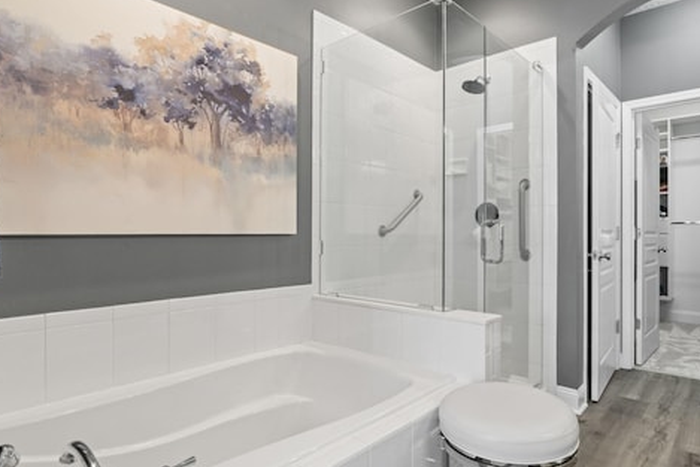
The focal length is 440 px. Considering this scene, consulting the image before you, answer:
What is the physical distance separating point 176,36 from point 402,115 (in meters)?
1.30

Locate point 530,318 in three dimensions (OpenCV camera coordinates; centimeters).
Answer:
(111, 52, 259)

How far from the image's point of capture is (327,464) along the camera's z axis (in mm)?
1114

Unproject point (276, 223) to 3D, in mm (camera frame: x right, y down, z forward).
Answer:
(-355, -53, 2210)

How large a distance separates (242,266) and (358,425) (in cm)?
104

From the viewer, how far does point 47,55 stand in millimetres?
1544

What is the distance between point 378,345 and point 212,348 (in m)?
0.74

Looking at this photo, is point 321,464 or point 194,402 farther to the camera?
point 194,402

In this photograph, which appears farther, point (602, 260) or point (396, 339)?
point (602, 260)

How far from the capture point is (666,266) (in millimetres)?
4756

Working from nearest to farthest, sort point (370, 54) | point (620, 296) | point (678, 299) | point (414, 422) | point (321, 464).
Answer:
point (321, 464) → point (414, 422) → point (370, 54) → point (620, 296) → point (678, 299)

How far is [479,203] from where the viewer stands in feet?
7.51

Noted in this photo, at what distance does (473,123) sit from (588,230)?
42.8 inches

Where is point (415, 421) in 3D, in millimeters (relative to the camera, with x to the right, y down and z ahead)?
(214, 600, 1379)

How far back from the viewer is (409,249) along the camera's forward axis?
2489 mm

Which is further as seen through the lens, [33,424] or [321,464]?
[33,424]

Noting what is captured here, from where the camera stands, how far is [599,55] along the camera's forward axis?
2954mm

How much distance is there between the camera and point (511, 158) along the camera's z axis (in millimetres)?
2457

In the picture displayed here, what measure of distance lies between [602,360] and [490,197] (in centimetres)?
151

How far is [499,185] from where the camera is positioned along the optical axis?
238 centimetres

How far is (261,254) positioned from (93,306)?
74 cm

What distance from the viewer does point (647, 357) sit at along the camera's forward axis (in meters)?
3.53

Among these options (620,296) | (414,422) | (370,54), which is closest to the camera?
(414,422)
